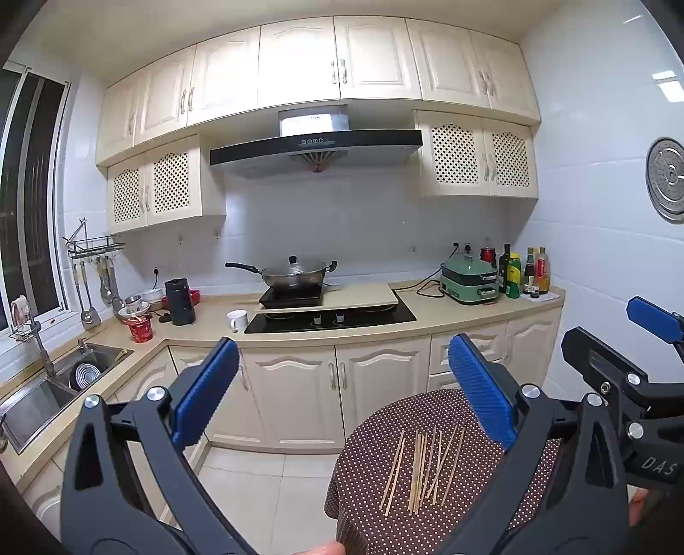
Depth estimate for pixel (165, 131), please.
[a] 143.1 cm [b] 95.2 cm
[b]
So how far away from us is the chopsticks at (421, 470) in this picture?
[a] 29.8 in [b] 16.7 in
[b]
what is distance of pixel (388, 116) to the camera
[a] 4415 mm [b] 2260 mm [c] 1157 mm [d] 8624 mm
[c]
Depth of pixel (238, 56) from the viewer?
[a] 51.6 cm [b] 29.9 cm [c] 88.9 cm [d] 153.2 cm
[c]
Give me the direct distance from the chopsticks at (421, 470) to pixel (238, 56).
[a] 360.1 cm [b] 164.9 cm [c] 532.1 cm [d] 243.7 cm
[b]
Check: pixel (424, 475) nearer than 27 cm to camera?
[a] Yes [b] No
[b]
